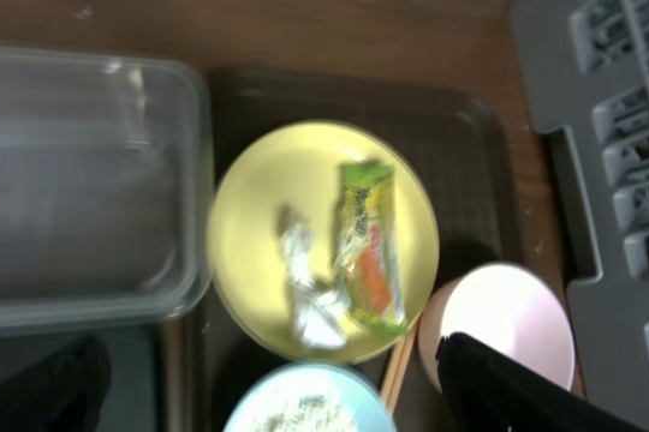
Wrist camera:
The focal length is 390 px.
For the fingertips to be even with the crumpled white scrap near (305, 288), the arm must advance 17.0 cm.
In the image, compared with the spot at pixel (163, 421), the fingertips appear higher.
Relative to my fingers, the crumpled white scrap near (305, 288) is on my right.
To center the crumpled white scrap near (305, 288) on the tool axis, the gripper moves 2.6 cm to the right and 10.6 cm down.
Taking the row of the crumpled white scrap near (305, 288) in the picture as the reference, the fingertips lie below it.
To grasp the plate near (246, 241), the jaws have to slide left.
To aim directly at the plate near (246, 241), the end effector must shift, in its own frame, down.
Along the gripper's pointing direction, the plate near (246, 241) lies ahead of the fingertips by 19.1 cm.
